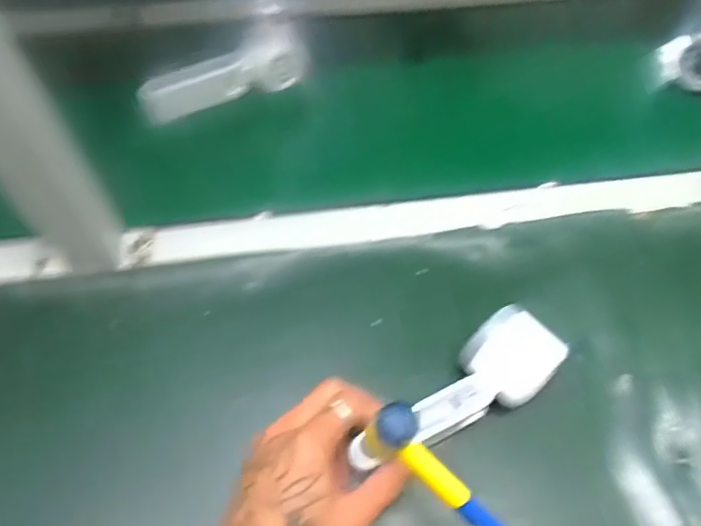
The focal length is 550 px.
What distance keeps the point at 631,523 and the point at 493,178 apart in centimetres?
61.1

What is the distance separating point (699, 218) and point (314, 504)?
41.4cm

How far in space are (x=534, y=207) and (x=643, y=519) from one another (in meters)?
0.262

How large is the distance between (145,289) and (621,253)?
0.403 meters

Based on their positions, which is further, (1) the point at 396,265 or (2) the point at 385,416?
(1) the point at 396,265

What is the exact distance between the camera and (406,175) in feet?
3.070

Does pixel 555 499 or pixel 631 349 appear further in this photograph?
pixel 631 349

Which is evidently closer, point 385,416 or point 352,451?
point 385,416

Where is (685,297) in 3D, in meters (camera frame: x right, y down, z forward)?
(0.282, 0.029, 0.462)

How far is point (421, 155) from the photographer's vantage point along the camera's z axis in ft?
3.036

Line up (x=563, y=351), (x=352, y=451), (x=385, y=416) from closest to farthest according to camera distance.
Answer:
1. (x=385, y=416)
2. (x=352, y=451)
3. (x=563, y=351)

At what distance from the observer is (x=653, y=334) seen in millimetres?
448

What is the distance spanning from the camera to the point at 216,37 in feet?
2.941

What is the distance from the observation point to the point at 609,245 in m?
0.475

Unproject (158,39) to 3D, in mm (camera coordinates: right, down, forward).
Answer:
(-301, -349, 857)

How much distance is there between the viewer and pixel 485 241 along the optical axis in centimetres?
47.4

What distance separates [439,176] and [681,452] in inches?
23.87

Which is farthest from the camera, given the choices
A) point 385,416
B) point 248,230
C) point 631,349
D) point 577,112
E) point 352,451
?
point 577,112

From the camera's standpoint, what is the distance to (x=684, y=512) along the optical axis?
376 mm

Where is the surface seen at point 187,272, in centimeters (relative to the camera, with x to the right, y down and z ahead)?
(-13.6, 0.8, 45.7)

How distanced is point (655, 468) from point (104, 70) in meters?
0.829

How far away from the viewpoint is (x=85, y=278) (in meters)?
0.441

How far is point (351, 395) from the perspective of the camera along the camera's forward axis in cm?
35.7
